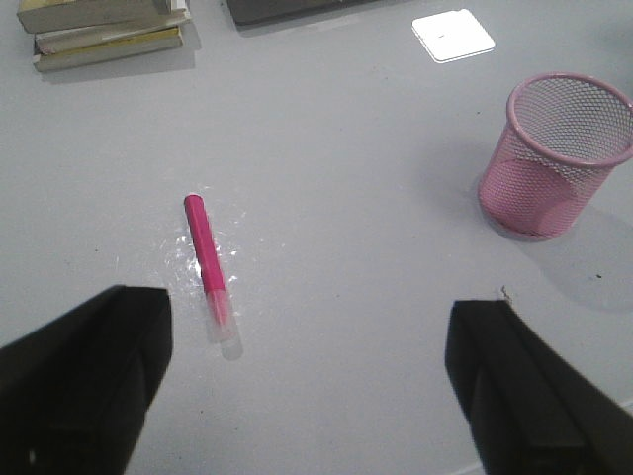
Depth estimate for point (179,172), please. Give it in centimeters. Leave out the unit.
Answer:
43
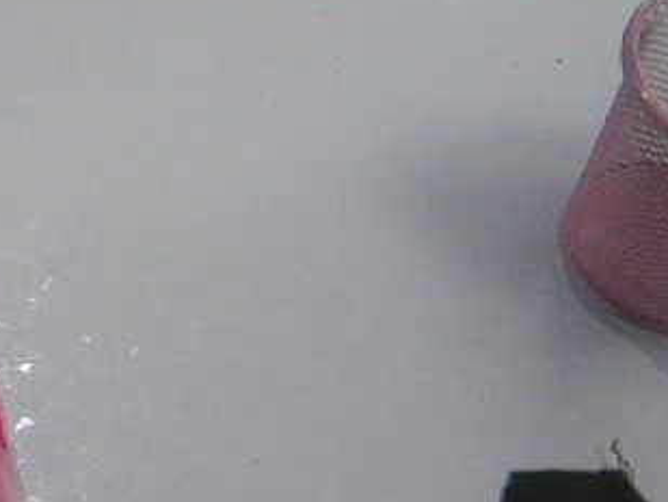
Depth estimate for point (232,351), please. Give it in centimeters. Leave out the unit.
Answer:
39
